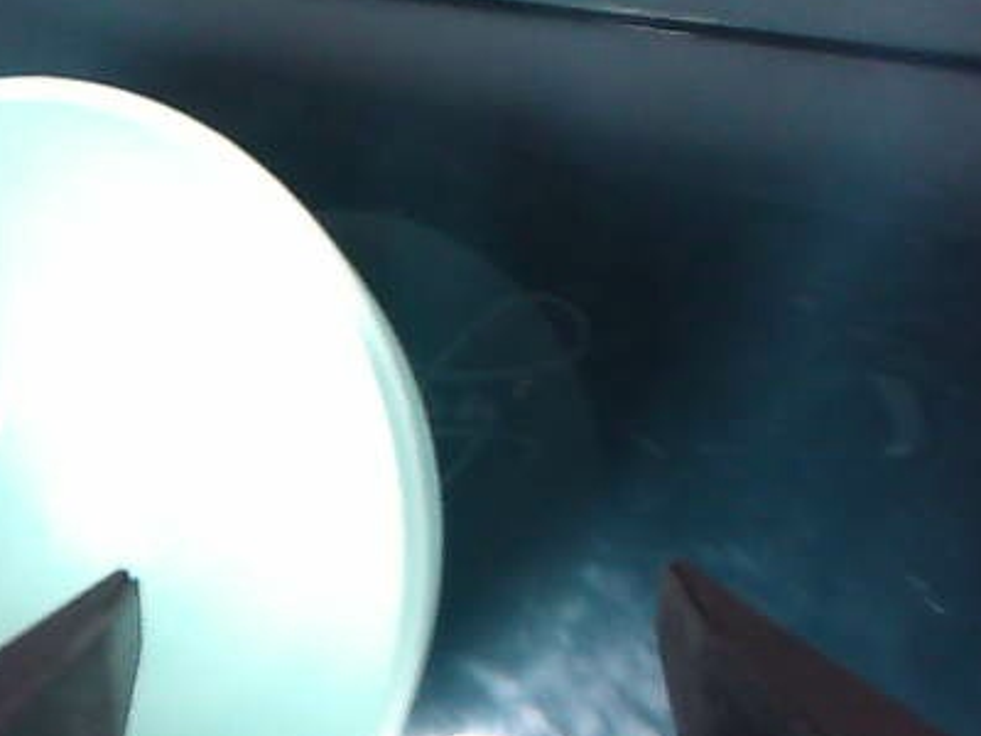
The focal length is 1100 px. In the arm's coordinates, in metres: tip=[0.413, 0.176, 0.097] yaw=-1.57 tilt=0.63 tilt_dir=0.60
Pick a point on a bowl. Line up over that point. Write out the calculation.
Bowl: pixel (28, 342)
Going straight down, the gripper lands at: (420, 599)
Offset right in the image ≈ -0.086 m
Offset up in the image ≈ 0.038 m
Image right, in the arm's axes = (cos(yaw), sin(yaw)) = (cos(-1.57), sin(-1.57)) = (0.001, -1.000)
Image up, in the arm's axes = (-sin(yaw), cos(yaw)) = (1.000, 0.001)
Move = offset right · image right + offset up · image up = -0.086 · (0.001, -1.000) + 0.038 · (1.000, 0.001) = (0.038, 0.086) m
Goal = tip + move = (0.413, 0.176) + (0.038, 0.086) = (0.451, 0.262) m
Distance to move = √(0.038² + 0.086²) = 0.094 m
Lined up before moving (within 0.02 m)? 0.094 ≥ 0.02, so no
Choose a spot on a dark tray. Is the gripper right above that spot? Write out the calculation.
Dark tray: pixel (759, 266)
Going straight down, the gripper lands at: (420, 599)
Offset right in the image ≈ 0.035 m
Offset up in the image ≈ 0.047 m
Image right, in the arm's axes = (cos(yaw), sin(yaw)) = (cos(-1.57), sin(-1.57)) = (0.001, -1.000)
Image up, in the arm's axes = (-sin(yaw), cos(yaw)) = (1.000, 0.001)
Move = offset right · image right + offset up · image up = 0.035 · (0.001, -1.000) + 0.047 · (1.000, 0.001) = (0.047, -0.035) m
Goal = tip + move = (0.413, 0.176) + (0.047, -0.035) = (0.460, 0.141) m
Distance to move = √(0.047² + (-0.035)²) = 0.059 m
Lined up (within 0.02 m)? 0.059 ≥ 0.02, so no
